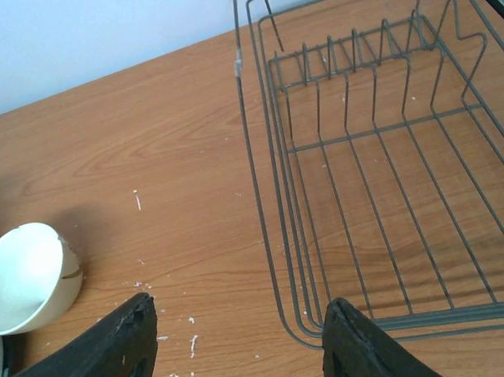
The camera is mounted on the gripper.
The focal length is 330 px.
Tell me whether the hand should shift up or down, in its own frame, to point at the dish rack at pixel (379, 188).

Down.

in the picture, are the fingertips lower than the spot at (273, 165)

Yes.

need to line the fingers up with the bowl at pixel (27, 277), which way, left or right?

Left.

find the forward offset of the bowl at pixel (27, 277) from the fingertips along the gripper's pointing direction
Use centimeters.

22.5 cm.

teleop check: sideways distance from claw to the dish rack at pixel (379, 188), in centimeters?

14.2 cm to the right.

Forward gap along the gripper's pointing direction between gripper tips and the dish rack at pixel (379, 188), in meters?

0.233 m.

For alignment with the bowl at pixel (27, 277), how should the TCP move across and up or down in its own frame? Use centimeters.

25.7 cm to the left, then 19.2 cm down.

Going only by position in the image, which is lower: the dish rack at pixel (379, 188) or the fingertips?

The fingertips.

